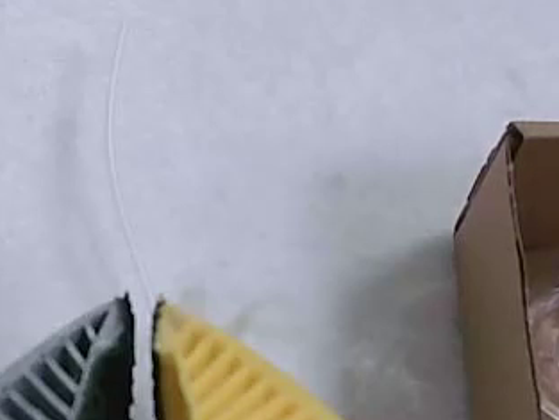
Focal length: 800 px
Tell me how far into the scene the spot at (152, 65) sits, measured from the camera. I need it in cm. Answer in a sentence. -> Its depth is about 23.2 cm.
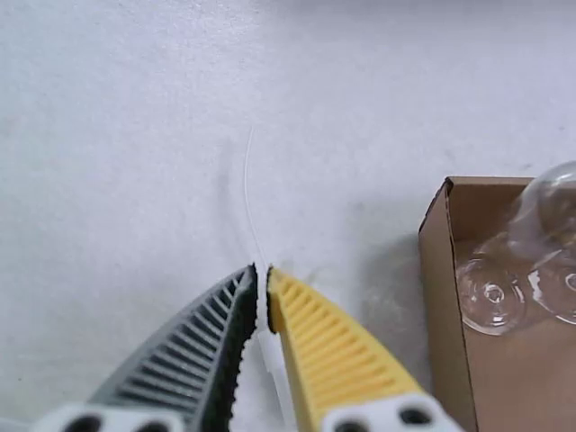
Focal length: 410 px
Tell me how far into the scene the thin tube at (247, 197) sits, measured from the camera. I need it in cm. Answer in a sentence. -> Its depth is about 21.9 cm.
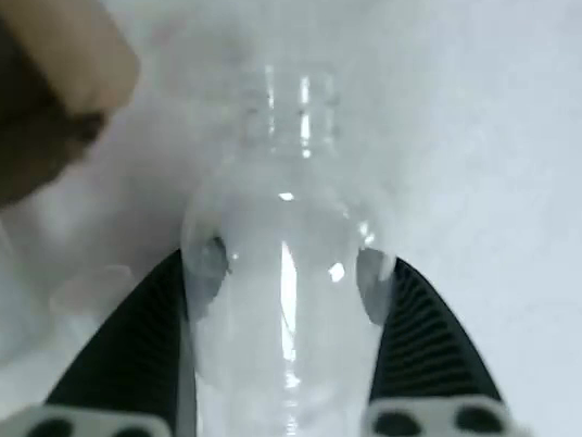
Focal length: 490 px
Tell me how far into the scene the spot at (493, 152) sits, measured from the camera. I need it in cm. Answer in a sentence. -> Its depth is about 13.1 cm.
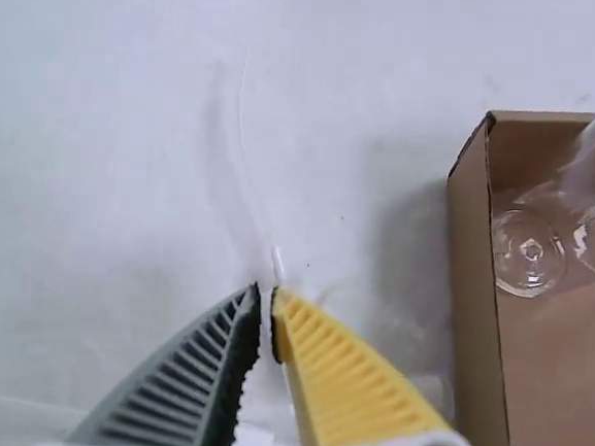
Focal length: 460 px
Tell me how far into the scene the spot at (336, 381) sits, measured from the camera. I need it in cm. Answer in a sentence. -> Its depth is about 9.7 cm.
